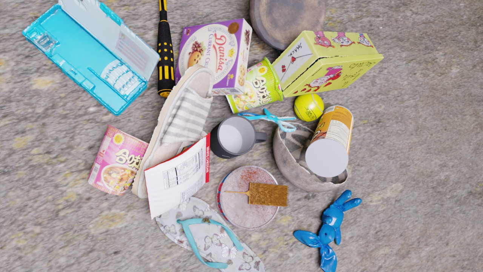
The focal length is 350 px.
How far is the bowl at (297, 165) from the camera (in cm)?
72.9
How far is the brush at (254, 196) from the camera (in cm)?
69.3
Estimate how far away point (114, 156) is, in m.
0.592
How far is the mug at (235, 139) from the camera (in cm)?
71.0
